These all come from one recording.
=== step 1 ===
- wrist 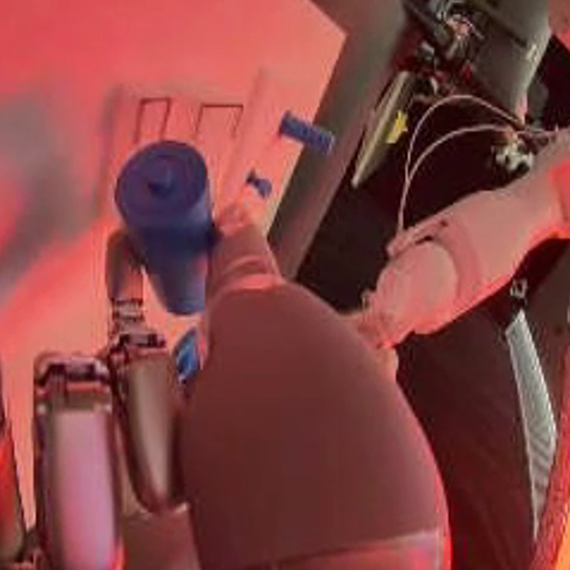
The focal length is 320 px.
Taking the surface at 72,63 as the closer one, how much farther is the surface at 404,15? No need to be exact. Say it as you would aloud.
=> forty-three centimetres
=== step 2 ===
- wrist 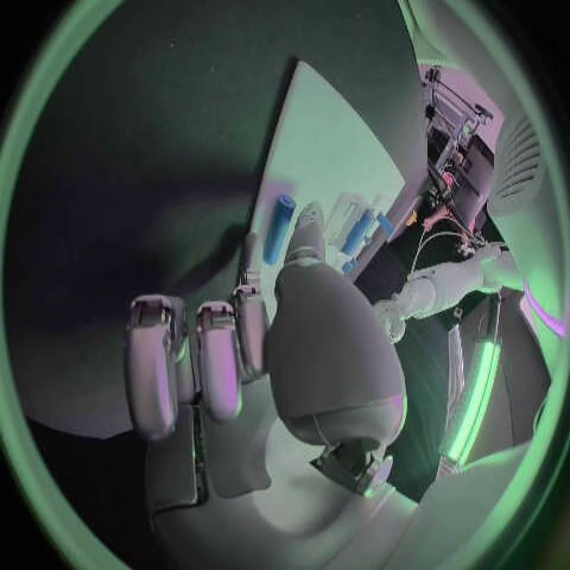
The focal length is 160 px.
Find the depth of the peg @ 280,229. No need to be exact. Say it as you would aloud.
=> twelve centimetres
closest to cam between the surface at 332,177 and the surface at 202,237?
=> the surface at 202,237
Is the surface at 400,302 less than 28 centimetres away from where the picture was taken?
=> no
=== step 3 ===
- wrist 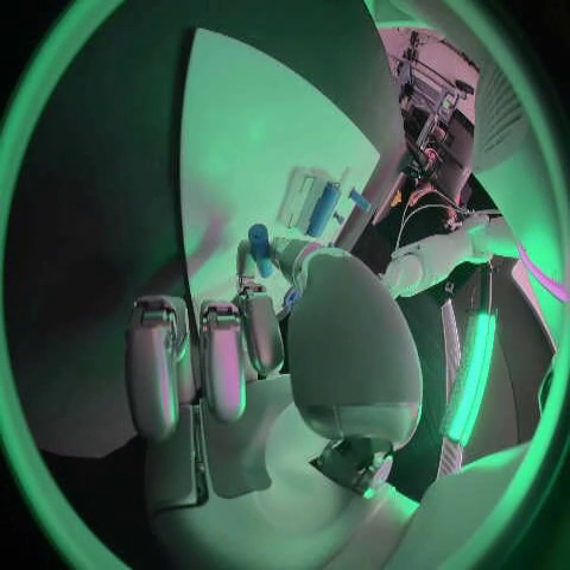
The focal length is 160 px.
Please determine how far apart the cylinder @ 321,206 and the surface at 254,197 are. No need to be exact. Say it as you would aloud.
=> nine centimetres
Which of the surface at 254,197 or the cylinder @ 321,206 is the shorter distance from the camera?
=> the surface at 254,197
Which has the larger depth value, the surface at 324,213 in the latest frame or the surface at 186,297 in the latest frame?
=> the surface at 324,213 in the latest frame
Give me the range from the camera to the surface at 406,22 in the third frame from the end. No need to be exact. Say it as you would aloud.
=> fifty-five centimetres
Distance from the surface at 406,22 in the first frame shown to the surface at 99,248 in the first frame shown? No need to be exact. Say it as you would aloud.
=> sixty-six centimetres
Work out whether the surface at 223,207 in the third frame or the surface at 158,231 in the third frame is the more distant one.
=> the surface at 223,207 in the third frame
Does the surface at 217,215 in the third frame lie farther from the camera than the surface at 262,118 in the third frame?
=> yes
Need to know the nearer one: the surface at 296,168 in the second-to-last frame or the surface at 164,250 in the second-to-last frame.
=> the surface at 164,250 in the second-to-last frame
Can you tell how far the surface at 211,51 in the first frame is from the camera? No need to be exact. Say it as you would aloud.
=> fifteen centimetres
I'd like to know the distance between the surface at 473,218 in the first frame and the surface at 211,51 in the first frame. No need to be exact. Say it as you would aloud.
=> forty centimetres
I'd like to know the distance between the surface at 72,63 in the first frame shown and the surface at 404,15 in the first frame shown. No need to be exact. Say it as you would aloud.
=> sixty-three centimetres
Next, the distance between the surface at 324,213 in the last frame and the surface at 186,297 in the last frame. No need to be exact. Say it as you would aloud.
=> seventeen centimetres
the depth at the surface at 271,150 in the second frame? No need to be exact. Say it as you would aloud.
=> eight centimetres
